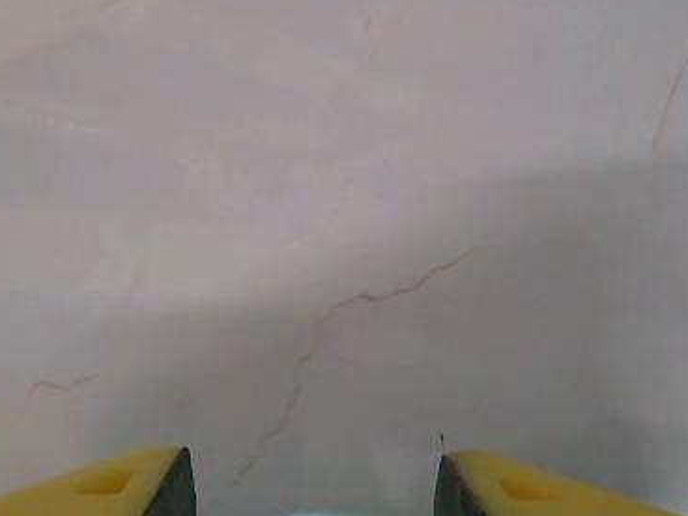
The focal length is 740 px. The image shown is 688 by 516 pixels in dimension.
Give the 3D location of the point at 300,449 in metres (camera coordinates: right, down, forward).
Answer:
(-0.018, 0.076, 0.296)

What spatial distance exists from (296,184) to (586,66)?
0.124 meters

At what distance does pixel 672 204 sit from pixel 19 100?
0.408 meters

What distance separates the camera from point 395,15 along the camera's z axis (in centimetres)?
27.2

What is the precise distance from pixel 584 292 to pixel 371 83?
0.369 ft

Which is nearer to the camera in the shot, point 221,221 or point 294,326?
point 294,326

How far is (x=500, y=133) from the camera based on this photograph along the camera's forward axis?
24.3 cm

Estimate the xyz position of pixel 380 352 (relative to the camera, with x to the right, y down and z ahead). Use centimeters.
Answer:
(1.3, 3.4, 27.2)

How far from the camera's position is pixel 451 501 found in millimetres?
89

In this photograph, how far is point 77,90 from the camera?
41.8cm

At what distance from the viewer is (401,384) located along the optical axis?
0.871 feet

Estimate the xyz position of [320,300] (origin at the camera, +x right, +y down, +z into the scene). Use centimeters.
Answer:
(-0.9, 1.6, 29.1)

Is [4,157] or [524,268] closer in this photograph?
[524,268]

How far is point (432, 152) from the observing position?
26.0 cm

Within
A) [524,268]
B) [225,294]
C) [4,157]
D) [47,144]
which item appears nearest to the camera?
[524,268]

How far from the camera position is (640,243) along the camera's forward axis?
21.4 cm

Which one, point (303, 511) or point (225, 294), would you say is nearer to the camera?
point (303, 511)

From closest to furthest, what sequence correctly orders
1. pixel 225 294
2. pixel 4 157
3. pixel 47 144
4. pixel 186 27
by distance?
pixel 225 294 < pixel 186 27 < pixel 47 144 < pixel 4 157

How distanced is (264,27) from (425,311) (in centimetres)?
14.8

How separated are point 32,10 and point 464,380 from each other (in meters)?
0.382

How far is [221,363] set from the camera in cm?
32.8

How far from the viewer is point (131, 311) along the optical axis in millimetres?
373

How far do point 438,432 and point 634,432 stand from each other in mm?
66
